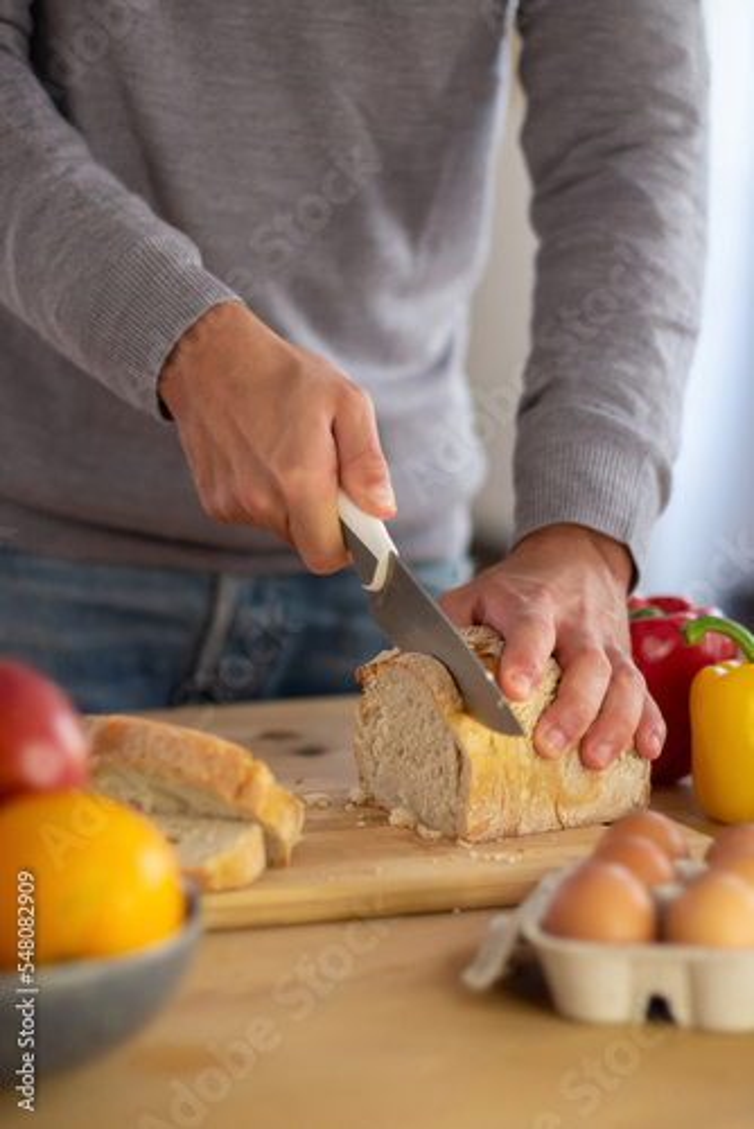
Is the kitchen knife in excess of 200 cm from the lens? No
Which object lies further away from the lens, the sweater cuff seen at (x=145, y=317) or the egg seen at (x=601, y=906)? The sweater cuff
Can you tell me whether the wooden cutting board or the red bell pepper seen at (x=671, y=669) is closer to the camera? The wooden cutting board
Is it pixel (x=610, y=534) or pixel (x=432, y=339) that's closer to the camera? Pixel (x=610, y=534)
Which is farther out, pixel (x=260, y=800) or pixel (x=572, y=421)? Pixel (x=572, y=421)
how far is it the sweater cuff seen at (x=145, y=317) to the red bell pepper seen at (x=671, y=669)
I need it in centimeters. 39.1 cm
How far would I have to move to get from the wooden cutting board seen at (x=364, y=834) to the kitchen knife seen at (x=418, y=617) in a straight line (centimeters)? 11.6 cm
